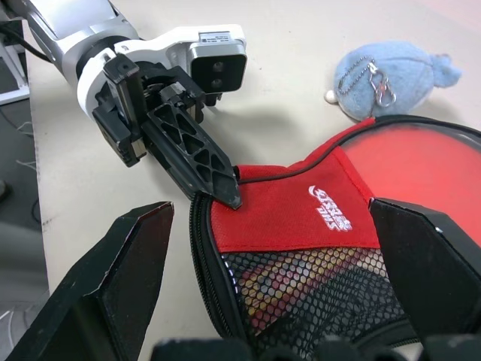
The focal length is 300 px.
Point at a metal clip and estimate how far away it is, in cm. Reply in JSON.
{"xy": [380, 88], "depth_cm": 23.0}
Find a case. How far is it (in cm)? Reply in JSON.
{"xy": [316, 248], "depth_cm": 14.7}
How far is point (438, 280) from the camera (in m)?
0.07
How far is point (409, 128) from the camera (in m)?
0.26
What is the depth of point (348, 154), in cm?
23.2
